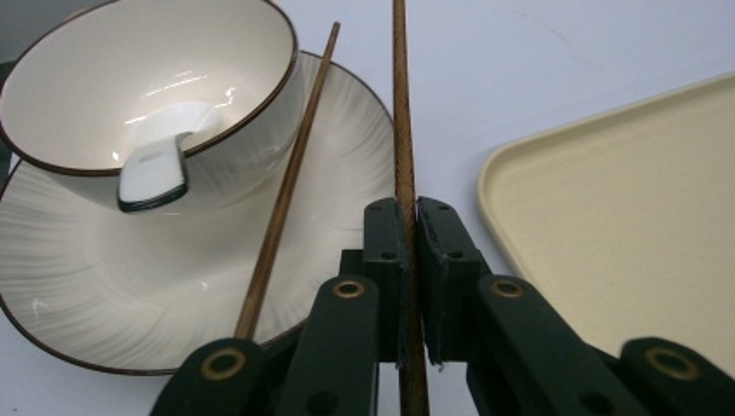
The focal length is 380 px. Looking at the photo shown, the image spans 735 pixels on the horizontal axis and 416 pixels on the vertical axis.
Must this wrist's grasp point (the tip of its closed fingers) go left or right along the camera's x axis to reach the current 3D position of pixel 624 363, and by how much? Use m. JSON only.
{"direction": "right", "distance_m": 0.030}

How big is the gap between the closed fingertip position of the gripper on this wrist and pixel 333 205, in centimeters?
8.1

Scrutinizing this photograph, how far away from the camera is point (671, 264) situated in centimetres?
17.2

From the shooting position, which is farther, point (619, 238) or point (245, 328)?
point (619, 238)

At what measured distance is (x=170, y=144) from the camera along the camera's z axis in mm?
113

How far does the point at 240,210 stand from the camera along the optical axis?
189 millimetres

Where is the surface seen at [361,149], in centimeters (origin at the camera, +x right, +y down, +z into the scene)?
(-0.3, -3.1, 19.8)

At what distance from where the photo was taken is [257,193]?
19.4 cm

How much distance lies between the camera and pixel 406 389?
8.0 cm

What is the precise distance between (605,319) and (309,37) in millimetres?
253

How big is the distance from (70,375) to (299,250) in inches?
4.23

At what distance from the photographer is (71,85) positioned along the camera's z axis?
16.6cm

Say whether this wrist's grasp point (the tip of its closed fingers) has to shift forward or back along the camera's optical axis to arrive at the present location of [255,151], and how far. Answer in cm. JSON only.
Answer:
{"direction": "forward", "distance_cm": 2.9}

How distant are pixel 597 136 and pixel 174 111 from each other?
230mm

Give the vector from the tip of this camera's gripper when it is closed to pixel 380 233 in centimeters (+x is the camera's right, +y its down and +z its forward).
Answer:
(-0.7, -0.2, -2.5)

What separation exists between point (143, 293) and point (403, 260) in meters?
0.143

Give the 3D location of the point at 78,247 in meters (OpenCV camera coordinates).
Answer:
(-0.137, 0.018, 0.177)

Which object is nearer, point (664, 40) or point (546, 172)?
point (546, 172)

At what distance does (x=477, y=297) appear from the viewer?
7.2 cm

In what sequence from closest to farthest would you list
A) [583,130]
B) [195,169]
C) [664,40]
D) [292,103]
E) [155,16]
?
[195,169] → [292,103] → [155,16] → [583,130] → [664,40]

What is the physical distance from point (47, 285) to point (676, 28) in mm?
407

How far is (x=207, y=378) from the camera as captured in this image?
5.4 cm

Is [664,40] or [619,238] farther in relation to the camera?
[664,40]

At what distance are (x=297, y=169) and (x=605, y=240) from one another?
157mm

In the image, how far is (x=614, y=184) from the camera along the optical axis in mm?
196

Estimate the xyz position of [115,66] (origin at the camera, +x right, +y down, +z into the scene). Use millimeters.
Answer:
(-120, -67, 177)

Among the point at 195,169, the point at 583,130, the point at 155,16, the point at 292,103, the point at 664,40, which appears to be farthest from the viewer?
the point at 664,40
